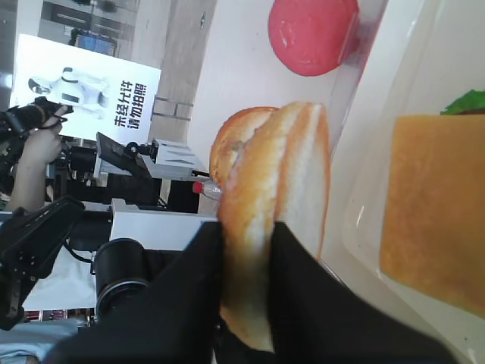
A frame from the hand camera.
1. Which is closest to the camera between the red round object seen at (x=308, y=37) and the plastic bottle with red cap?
The red round object.
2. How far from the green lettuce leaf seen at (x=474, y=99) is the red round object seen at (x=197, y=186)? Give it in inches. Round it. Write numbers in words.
Thirty-seven inches.
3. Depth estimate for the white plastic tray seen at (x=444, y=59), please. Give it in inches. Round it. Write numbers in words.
Ten inches.
